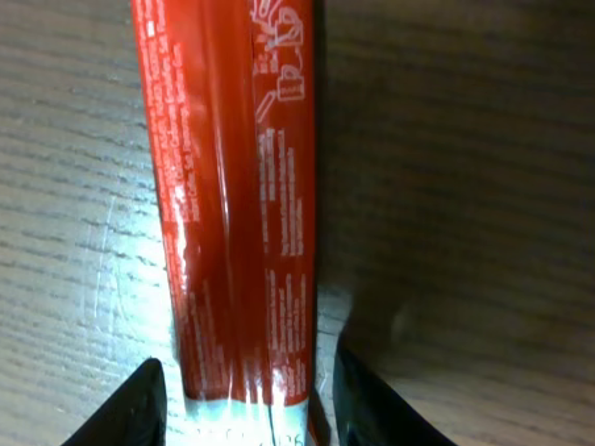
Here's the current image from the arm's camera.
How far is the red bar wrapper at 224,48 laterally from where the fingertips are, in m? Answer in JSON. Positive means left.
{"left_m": 0.002}
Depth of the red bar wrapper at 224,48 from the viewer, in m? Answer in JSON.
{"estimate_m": 0.068}
